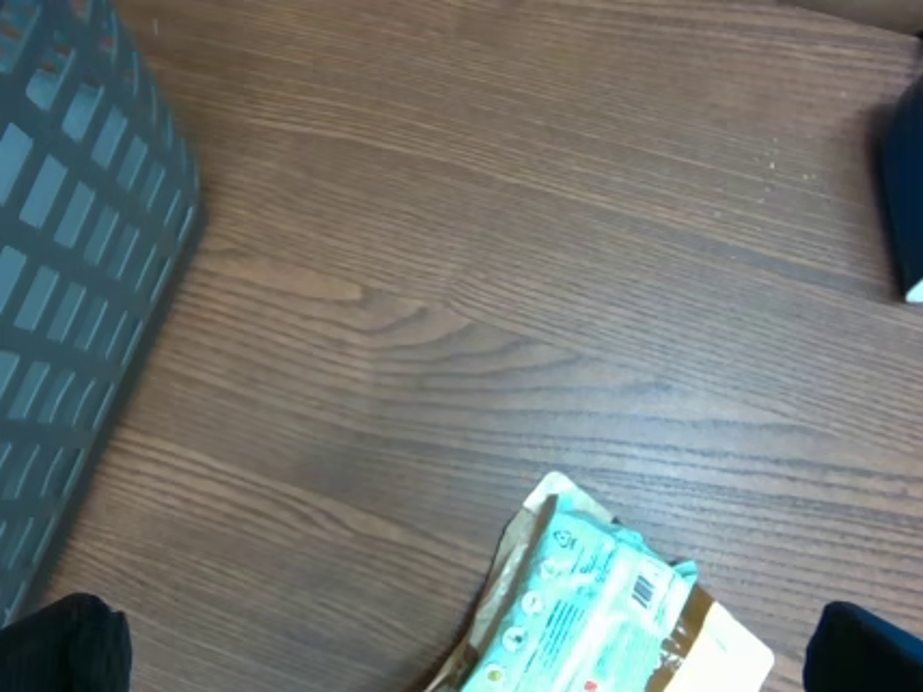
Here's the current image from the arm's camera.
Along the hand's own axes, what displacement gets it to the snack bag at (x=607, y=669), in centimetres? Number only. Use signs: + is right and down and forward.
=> (+7.3, +19.5, +17.1)
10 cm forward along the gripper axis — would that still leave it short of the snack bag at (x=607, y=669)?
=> Yes
